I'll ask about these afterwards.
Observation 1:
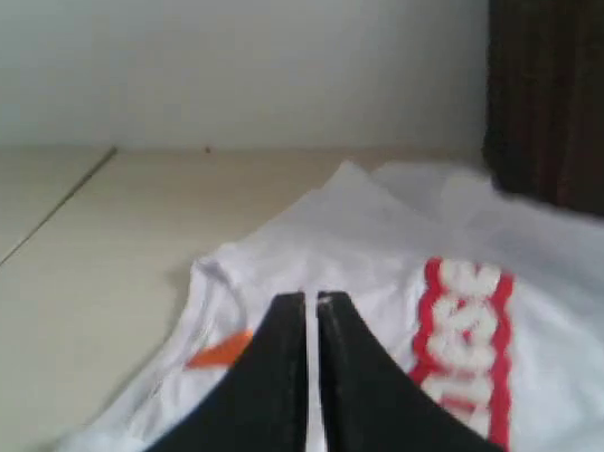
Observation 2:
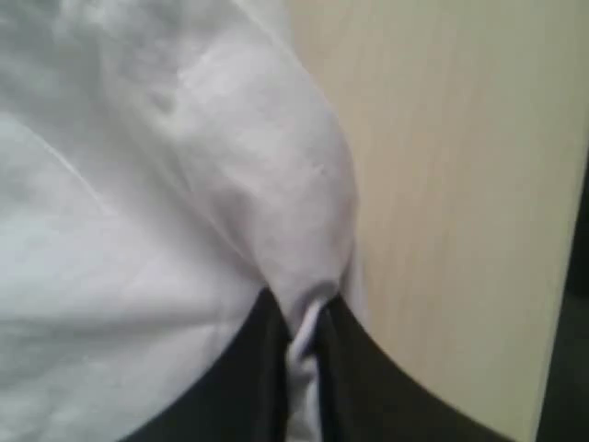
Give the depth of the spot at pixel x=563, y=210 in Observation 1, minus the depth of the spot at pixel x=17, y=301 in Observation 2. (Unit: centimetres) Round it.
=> 31
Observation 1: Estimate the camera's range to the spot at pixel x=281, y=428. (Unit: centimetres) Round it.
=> 7
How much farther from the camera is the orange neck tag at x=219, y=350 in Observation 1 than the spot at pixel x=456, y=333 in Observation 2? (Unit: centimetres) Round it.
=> 25
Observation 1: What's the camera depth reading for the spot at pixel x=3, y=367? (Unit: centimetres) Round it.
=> 39
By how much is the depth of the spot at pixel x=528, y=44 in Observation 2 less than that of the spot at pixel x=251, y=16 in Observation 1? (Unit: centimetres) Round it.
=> 46
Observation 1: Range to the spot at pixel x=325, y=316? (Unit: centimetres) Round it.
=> 10
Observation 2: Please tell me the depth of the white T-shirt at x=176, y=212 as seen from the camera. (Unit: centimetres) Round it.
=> 13
